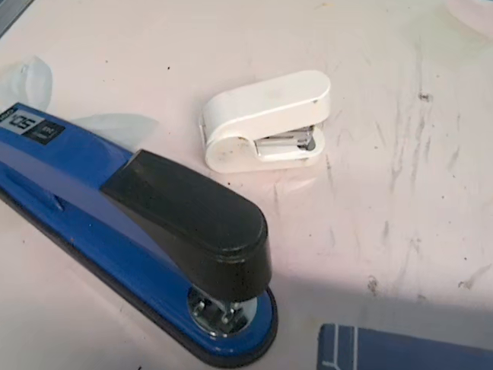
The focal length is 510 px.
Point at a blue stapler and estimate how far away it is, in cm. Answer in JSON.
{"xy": [163, 232], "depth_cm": 17.8}
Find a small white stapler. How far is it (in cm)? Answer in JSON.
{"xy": [264, 118], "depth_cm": 24.4}
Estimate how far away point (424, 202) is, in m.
0.253
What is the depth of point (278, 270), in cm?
22.8
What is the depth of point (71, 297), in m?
0.218
